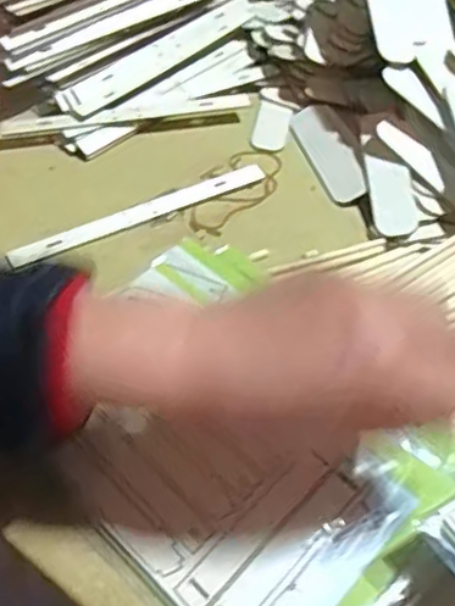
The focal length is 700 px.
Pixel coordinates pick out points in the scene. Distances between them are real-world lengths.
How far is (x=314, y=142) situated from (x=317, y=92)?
1.99 inches

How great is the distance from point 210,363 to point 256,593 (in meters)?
0.124

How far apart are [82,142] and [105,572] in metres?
0.316

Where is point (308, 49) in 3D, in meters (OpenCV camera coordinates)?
(0.064, -0.205, 0.558)

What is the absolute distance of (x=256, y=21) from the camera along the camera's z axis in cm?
60.6

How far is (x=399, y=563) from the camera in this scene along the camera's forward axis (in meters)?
0.351

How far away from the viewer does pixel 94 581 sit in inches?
13.43

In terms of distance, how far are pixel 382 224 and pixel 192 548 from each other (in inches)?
10.12

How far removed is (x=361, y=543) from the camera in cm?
35.5

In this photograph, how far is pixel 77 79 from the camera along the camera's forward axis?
53.8 centimetres

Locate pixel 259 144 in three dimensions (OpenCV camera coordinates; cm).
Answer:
(2.4, -12.5, 54.5)

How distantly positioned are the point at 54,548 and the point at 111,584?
0.033 m

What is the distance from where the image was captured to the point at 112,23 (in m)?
0.556

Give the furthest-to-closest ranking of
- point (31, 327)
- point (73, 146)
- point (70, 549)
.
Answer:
1. point (73, 146)
2. point (70, 549)
3. point (31, 327)

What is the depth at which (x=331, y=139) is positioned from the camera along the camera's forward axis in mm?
539

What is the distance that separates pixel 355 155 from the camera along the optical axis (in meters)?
0.527

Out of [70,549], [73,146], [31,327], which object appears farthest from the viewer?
[73,146]

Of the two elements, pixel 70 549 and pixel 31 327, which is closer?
pixel 31 327

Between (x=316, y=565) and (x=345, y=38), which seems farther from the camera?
(x=345, y=38)

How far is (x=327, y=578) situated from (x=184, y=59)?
0.416 metres

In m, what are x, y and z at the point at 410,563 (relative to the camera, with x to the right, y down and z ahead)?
(0.083, 0.120, 0.352)

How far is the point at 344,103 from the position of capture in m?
0.562
